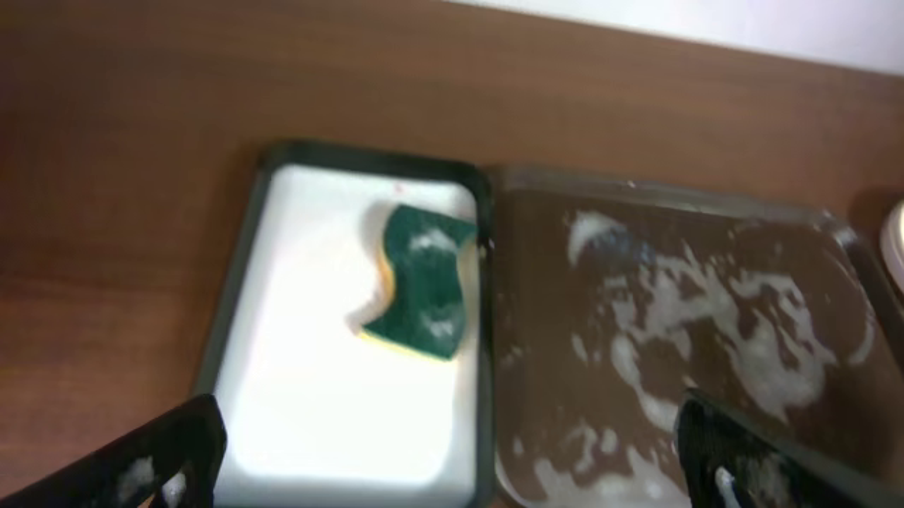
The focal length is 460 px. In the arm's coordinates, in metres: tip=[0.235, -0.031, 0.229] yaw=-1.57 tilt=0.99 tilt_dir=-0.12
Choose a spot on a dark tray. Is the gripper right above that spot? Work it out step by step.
Dark tray: at (502, 349)
Spot straight below the gripper: (384, 484)
Gap right in the picture ≈ 0.084 m
Gap up in the picture ≈ 0.096 m
Picture right, in the arm's axes = (cos(yaw), sin(yaw)) = (cos(-1.57), sin(-1.57)) = (0.001, -1.000)
Picture up, in the arm's axes = (-sin(yaw), cos(yaw)) = (1.000, 0.001)
Move = gap right × picture right + gap up × picture up = 0.084 × (0.001, -1.000) + 0.096 × (1.000, 0.001) = (0.096, -0.084) m
Target = tip + move = (0.235, -0.031) + (0.096, -0.084) = (0.331, -0.115) m
Distance to move = √(0.096² + (-0.084)²) = 0.128 m
Lined up (within 0.02 m)? 0.128 ≥ 0.02, so no
